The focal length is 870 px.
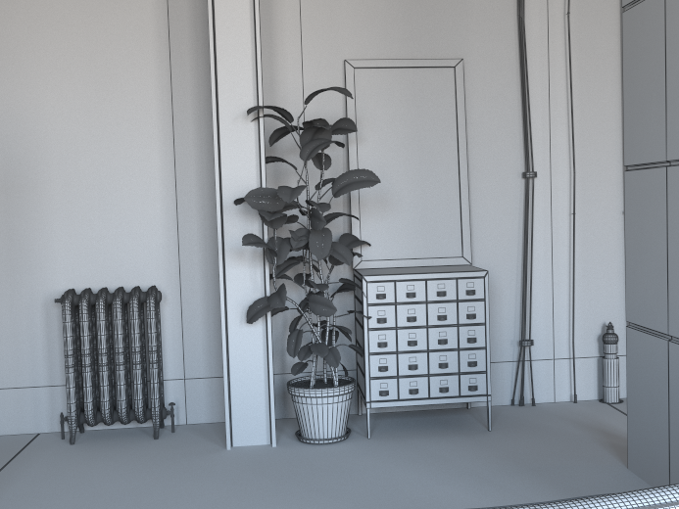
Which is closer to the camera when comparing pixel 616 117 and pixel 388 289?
pixel 388 289

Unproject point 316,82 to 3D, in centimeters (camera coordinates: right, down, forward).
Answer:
(-15, -117, 592)

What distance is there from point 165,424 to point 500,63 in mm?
3390

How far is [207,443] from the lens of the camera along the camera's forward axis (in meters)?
5.46

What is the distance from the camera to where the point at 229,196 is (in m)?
5.29

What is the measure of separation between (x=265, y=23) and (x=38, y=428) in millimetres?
3106

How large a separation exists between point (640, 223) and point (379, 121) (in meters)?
2.16

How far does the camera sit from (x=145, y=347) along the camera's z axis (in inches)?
230

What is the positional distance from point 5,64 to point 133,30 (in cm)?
85

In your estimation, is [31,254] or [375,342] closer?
[375,342]

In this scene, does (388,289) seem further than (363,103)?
No

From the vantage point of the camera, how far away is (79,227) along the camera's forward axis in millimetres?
5869

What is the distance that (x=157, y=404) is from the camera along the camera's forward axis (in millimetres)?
5629

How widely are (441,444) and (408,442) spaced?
0.21 metres

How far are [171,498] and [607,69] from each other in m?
4.07

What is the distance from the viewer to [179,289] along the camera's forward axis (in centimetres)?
594

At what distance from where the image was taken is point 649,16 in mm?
4113

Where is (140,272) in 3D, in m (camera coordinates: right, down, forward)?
(-1.33, 0.12, 5.91)

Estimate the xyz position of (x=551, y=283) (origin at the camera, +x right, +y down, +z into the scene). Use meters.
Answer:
(1.51, 0.21, 6.11)

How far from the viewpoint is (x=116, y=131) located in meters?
5.85

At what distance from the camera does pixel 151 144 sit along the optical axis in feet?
19.3
